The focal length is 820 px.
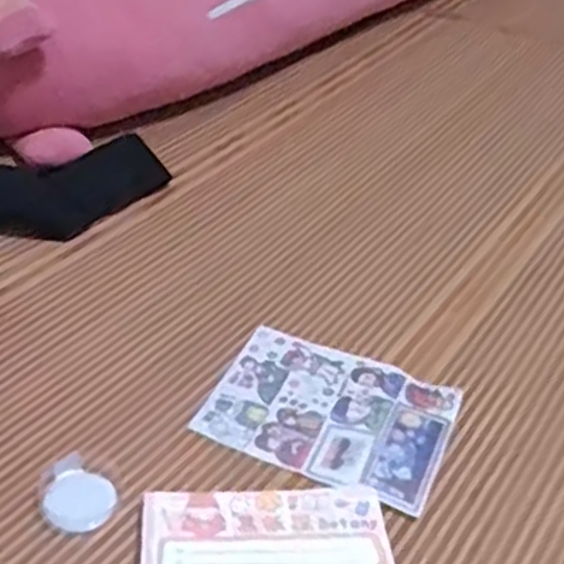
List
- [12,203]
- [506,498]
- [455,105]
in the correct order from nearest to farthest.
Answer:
[506,498] → [12,203] → [455,105]

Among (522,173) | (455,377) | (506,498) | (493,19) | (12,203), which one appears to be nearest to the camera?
(506,498)

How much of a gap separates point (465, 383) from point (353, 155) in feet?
0.972

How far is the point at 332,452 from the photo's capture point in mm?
471

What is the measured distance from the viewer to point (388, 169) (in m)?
0.738

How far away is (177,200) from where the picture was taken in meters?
0.677

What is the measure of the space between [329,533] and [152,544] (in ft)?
0.284

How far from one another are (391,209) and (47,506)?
394 mm

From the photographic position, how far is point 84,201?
0.664 metres

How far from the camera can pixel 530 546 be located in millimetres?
438

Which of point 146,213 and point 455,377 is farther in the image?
point 146,213

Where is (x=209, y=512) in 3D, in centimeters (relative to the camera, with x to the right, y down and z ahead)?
(-3.7, 11.5, 41.6)

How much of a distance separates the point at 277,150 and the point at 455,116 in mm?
191

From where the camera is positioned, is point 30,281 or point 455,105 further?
point 455,105

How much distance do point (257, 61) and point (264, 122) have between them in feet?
0.242

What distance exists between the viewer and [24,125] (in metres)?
0.697

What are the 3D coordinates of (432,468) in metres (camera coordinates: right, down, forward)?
(0.083, 0.103, 0.465)

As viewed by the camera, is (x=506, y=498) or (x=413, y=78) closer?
(x=506, y=498)

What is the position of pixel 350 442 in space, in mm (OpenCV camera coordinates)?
(39, 91, 475)

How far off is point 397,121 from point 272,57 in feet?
0.474

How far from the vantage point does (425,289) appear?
0.615 metres

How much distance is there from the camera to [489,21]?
0.996 meters

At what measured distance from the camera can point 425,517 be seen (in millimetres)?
442
